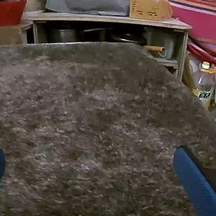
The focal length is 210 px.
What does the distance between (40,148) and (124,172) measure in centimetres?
9.6

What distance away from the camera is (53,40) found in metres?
1.037

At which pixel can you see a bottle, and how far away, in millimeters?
(204,81), 1153 millimeters

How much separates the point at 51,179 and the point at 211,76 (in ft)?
3.957

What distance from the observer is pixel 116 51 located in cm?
55.2

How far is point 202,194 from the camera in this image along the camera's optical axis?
0.264 ft

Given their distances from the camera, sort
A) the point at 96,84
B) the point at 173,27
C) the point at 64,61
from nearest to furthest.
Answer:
the point at 96,84 < the point at 64,61 < the point at 173,27

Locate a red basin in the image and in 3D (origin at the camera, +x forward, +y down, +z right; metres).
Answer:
(3, 13), at (0.824, -0.452, -0.500)

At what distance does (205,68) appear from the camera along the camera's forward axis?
1.120m

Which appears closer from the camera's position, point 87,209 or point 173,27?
point 87,209

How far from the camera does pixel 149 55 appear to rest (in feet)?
1.809

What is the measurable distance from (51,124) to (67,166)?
7.7 cm

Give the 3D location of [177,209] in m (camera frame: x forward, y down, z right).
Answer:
(0.161, 0.091, 0.063)

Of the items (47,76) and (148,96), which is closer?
(148,96)

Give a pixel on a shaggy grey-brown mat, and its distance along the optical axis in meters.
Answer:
[54,127], 0.255 meters

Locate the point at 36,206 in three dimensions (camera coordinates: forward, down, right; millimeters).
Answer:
(156, 87, -59)

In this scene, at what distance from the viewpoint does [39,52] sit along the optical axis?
0.527 m

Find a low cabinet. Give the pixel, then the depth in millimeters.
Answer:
(110, 31), 1024 millimeters

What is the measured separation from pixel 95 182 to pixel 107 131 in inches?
3.21

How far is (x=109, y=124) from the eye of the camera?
0.269 m

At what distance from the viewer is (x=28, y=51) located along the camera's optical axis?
0.529 metres
